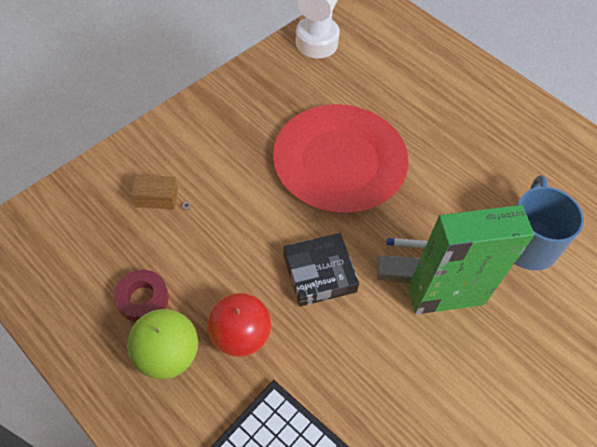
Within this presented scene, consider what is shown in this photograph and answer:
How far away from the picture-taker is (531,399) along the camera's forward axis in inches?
28.95

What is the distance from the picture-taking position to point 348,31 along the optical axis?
104.8cm

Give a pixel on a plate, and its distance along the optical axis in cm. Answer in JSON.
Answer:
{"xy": [340, 158], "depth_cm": 90.4}

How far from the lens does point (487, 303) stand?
79.8 cm

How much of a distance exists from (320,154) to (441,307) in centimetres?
28.3

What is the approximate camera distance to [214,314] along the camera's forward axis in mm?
716

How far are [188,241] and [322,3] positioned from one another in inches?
15.80

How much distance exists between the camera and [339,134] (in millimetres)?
927

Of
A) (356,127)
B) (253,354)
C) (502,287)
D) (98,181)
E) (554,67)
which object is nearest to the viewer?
(253,354)

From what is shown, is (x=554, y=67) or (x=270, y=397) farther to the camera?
(x=554, y=67)

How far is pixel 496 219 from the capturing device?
65.2 cm

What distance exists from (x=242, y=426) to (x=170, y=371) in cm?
10.1

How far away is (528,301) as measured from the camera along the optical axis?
2.629 ft

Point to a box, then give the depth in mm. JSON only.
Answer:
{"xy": [468, 258], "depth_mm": 667}

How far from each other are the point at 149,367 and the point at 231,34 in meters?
1.75

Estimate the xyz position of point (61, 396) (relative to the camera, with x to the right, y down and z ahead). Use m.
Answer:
(-0.272, 0.198, 0.719)

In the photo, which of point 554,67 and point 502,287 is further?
point 554,67

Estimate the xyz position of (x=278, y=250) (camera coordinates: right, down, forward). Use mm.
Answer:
(-26, 35, 827)

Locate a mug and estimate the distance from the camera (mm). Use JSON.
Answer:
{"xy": [549, 223], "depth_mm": 848}

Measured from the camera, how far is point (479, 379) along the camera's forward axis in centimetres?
74.6
